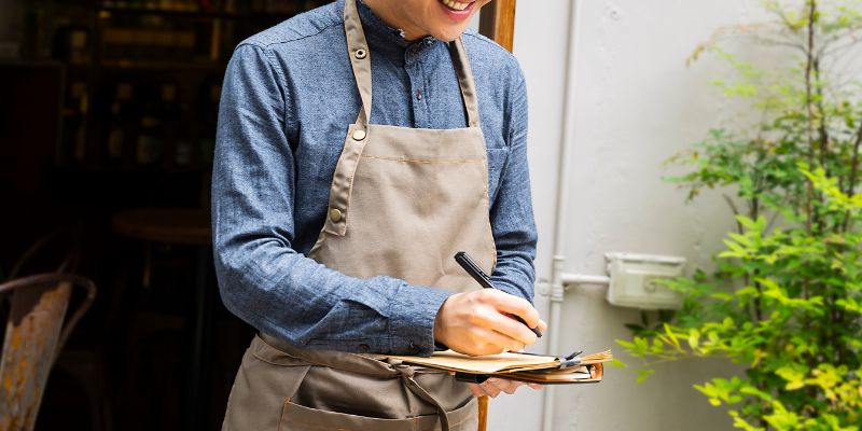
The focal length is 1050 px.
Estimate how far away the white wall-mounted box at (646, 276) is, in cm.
285.0
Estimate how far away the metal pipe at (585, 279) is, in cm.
283.4
